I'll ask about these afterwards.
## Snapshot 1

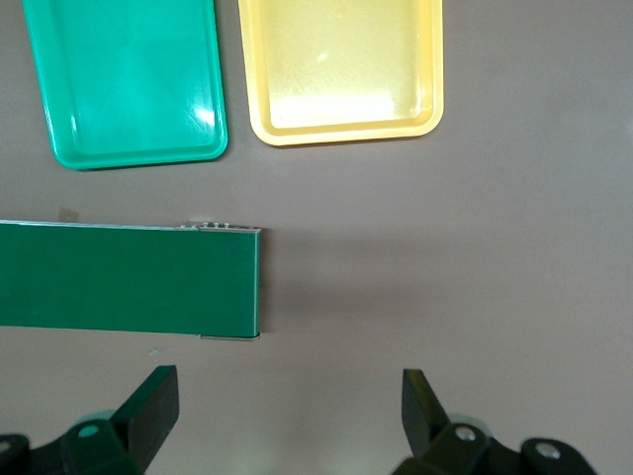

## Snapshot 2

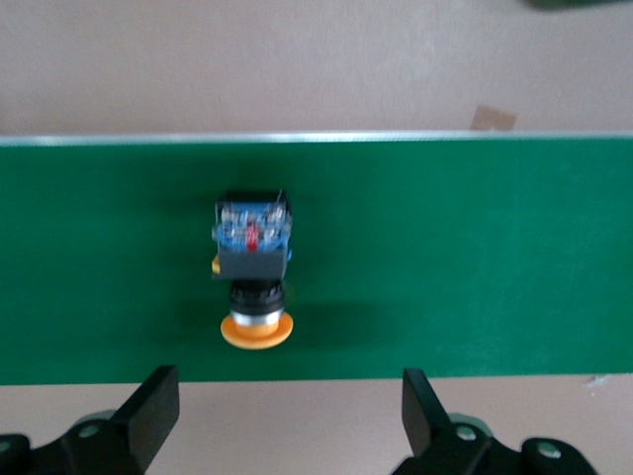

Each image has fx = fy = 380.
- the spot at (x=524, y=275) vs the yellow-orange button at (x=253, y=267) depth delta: 3.9 cm
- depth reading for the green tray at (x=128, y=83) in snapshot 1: 54.1 cm
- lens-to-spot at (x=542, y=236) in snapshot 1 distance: 57.2 cm
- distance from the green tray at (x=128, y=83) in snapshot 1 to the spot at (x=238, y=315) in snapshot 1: 36.5 cm
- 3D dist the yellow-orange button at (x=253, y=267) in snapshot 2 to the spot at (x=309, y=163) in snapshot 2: 6.1 cm
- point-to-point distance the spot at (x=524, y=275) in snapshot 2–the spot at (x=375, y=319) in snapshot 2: 8.9 cm
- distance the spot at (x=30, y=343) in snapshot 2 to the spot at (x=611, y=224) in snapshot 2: 34.3 cm
